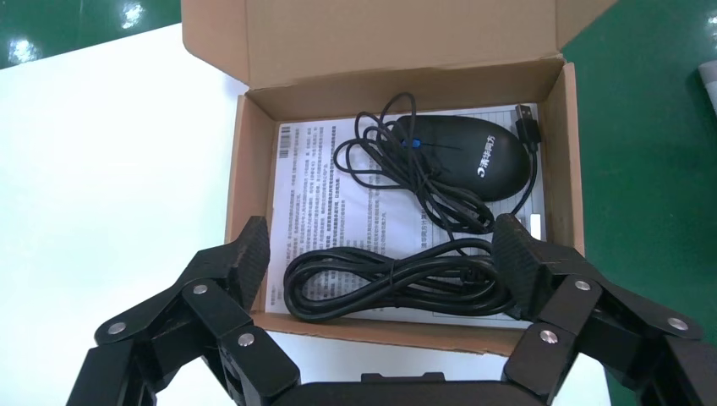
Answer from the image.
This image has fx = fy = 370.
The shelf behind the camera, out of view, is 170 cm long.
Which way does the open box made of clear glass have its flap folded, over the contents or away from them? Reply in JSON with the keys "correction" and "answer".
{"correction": "The box is brown cardboard, not clear glass", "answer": "away from them"}
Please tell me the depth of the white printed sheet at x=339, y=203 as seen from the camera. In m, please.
About 0.310 meters.
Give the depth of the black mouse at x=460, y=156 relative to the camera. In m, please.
About 0.259 meters.
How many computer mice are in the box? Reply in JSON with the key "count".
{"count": 1}
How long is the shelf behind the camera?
170 cm
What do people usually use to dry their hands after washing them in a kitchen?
A towel
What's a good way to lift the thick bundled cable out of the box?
Grip the whole bundle around its middle
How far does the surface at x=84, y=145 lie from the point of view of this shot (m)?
About 0.403 meters.
